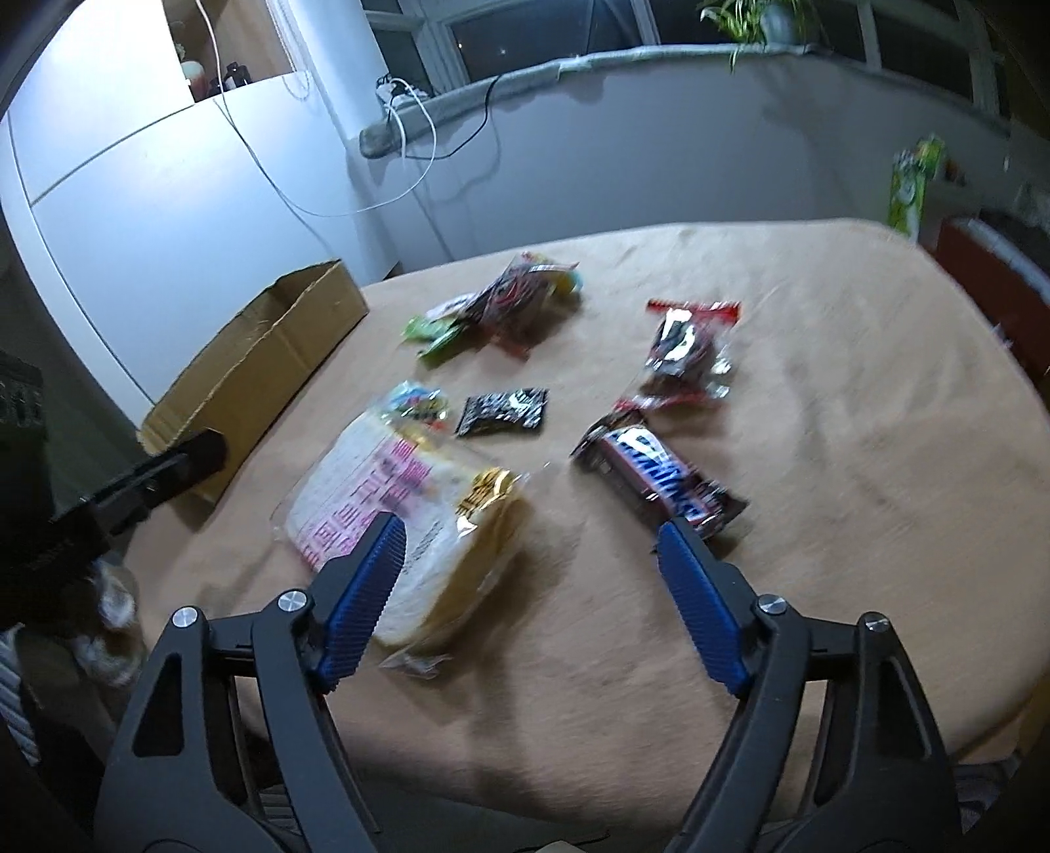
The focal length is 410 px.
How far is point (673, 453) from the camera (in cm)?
15.9
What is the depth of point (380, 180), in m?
0.71
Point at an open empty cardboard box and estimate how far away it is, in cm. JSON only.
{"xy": [262, 354], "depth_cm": 27.8}
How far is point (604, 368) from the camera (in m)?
0.23
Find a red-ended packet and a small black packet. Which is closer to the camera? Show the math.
Red-ended packet: at (690, 347), depth ≈ 18.5 cm
Small black packet: at (503, 413), depth ≈ 21.9 cm
Comparison: 18.5 < 21.9
Closer: red-ended packet
